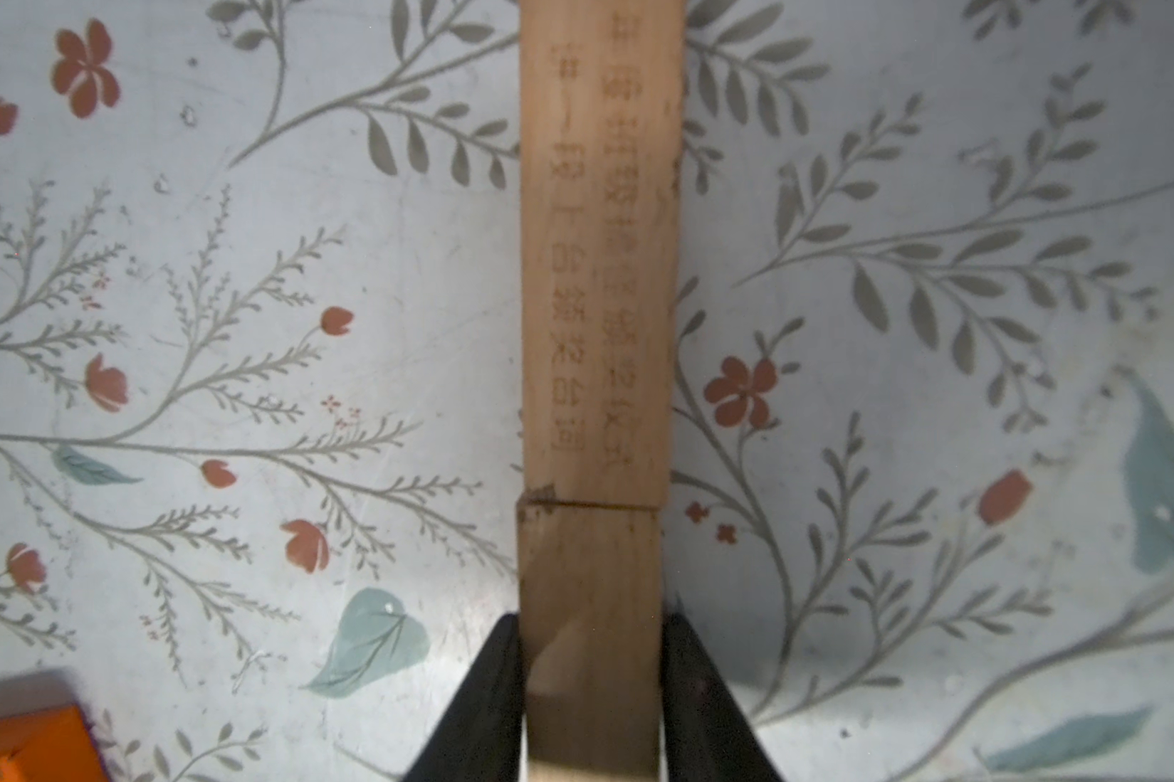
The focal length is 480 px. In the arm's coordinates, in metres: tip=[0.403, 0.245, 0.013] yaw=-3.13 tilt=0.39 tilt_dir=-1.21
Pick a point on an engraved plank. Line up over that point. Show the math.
Engraved plank: at (600, 248)
Spot straight below the gripper: (599, 643)
Offset right in the image ≈ 0.002 m
Offset up in the image ≈ 0.070 m
Image right, in the arm's axes = (cos(yaw), sin(yaw)) = (cos(-3.13), sin(-3.13)) = (-1.000, -0.012)
Image up, in the arm's axes = (-sin(yaw), cos(yaw)) = (0.012, -1.000)
Move = offset right × image right + offset up × image up = 0.002 × (-1.000, -0.012) + 0.070 × (0.012, -1.000) = (-0.001, -0.070) m
Target = tip + move = (0.403, 0.245) + (-0.001, -0.070) = (0.402, 0.175) m
Distance to move = √((-0.001)² + (-0.070)²) = 0.070 m
Already lined up (within 0.02 m)? 0.070 ≥ 0.02, so no
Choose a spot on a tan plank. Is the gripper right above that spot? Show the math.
Tan plank: at (589, 578)
Spot straight below the gripper: (599, 643)
Offset right in the image ≈ 0.000 m
Offset up in the image ≈ 0.020 m
Image right, in the arm's axes = (cos(yaw), sin(yaw)) = (cos(-3.13), sin(-3.13)) = (-1.000, -0.012)
Image up, in the arm's axes = (-sin(yaw), cos(yaw)) = (0.012, -1.000)
Move = offset right × image right + offset up × image up = 0.000 × (-1.000, -0.012) + 0.020 × (0.012, -1.000) = (0.000, -0.020) m
Target = tip + move = (0.403, 0.245) + (0.000, -0.020) = (0.403, 0.225) m
Distance to move = √(0.000² + (-0.020)²) = 0.02000 m
Lined up (within 0.02 m)? 0.02000 ≥ 0.02, so no
